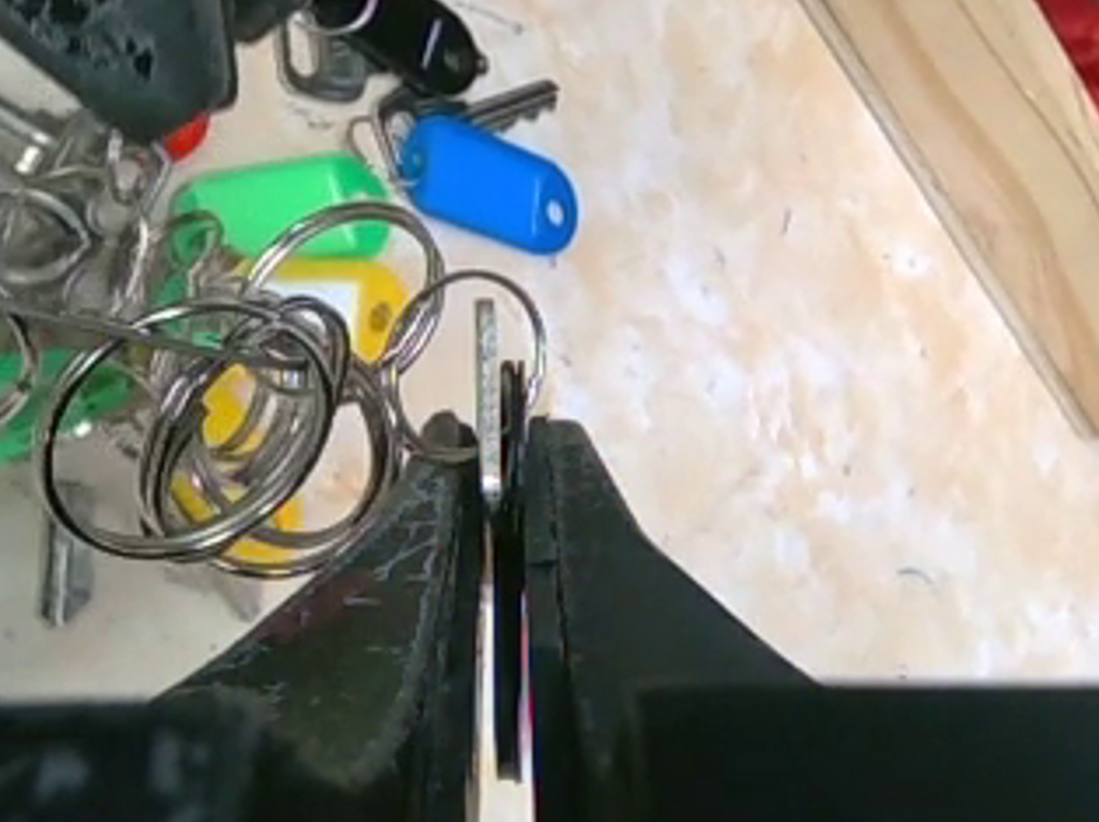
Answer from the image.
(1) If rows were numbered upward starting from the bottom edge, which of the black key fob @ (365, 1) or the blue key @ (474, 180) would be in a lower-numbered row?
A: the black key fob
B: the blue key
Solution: B
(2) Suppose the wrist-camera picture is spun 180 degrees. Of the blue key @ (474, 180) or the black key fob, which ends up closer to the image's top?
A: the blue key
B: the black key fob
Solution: A
